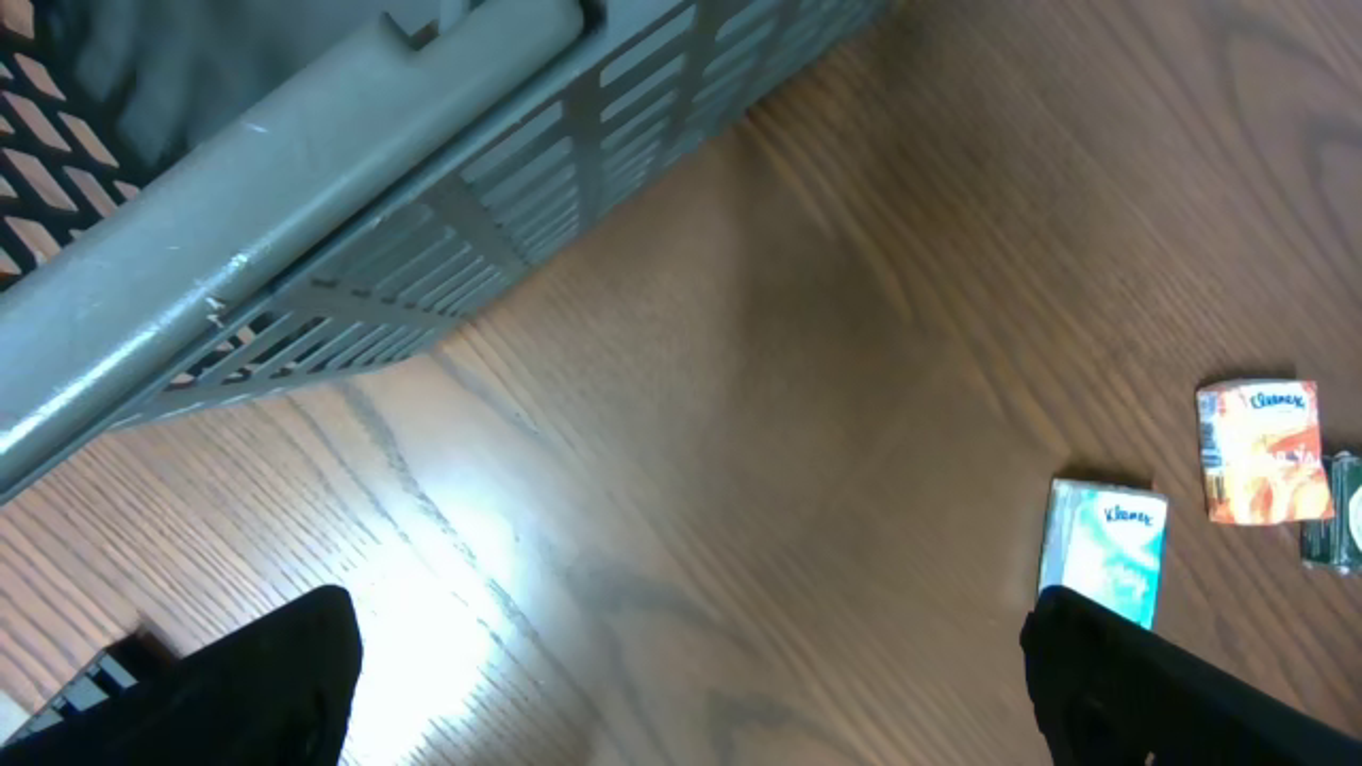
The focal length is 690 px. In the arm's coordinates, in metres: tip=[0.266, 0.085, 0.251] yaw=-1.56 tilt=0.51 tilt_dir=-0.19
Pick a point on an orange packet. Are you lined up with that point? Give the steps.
Orange packet: pixel (1260, 413)
Going straight down, the gripper lands at: (627, 472)
Error right in the image ≈ 0.326 m
Error up in the image ≈ 0.032 m
Image right, in the arm's axes = (cos(yaw), sin(yaw)) = (cos(-1.56), sin(-1.56)) = (0.011, -1.000)
Image up, in the arm's axes = (-sin(yaw), cos(yaw)) = (1.000, 0.011)
Move = error right * image right + error up * image up = 0.326 * (0.011, -1.000) + 0.032 * (1.000, 0.011) = (0.036, -0.326) m
Goal = tip + move = (0.266, 0.085) + (0.036, -0.326) = (0.302, -0.241) m
Length of the move = sqrt(0.036^2 + (-0.326)^2) = 0.328 m
Lined up (within 0.02 m)? 0.328 >= 0.02, so no
